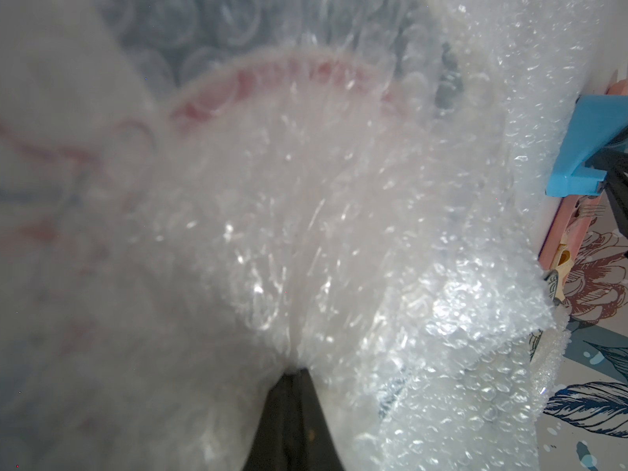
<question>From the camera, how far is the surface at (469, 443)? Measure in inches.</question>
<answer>6.8</answer>
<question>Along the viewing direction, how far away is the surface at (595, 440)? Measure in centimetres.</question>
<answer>60.4</answer>
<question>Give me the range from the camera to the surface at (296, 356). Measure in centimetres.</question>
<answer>9.1</answer>
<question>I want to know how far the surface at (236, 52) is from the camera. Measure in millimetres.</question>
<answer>58</answer>
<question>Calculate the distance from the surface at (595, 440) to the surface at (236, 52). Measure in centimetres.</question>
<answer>90.9</answer>
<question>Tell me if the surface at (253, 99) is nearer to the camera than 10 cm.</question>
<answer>Yes.</answer>
